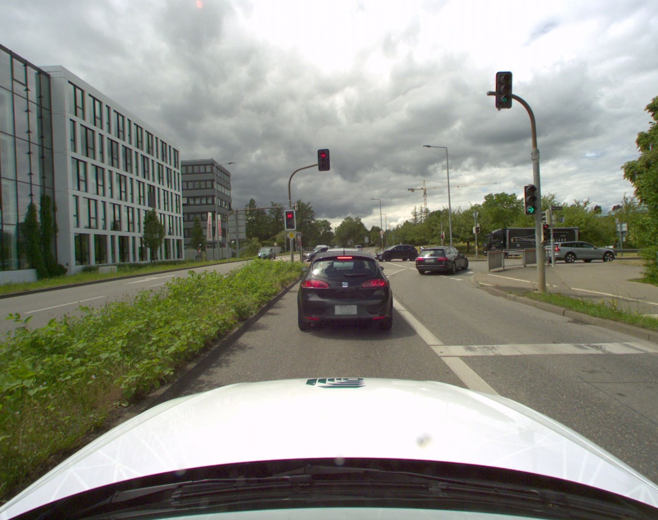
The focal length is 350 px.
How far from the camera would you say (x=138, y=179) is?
43520 mm

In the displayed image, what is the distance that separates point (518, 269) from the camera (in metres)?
18.6

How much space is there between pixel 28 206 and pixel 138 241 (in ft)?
46.1

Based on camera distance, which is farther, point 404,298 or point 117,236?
point 117,236

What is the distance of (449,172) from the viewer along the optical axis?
32.0 m

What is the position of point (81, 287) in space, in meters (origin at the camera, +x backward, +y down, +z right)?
(-15.36, 1.15, -10.78)

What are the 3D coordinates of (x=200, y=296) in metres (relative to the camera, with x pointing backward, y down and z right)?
(-8.37, 0.85, -3.06)

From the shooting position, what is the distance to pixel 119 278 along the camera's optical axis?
1859 cm

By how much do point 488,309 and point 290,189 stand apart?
13908 mm

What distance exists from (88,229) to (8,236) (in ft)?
22.8

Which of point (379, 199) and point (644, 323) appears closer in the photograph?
point (644, 323)

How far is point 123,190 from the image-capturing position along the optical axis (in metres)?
41.0

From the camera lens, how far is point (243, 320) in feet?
22.1

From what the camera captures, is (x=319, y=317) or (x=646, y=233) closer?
(x=319, y=317)

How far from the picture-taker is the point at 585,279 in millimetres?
13911

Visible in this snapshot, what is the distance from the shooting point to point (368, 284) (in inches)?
240

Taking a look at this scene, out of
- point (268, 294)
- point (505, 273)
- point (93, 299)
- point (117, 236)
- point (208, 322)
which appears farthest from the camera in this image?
point (117, 236)

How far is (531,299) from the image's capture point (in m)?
8.72

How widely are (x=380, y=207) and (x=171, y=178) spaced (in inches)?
1449

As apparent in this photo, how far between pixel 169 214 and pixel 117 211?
12.2 meters

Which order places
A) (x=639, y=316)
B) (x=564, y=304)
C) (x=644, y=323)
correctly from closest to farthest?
(x=644, y=323), (x=639, y=316), (x=564, y=304)

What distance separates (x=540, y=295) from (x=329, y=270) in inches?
218

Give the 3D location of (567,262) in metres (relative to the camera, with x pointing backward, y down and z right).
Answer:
(-23.37, 0.17, 15.89)
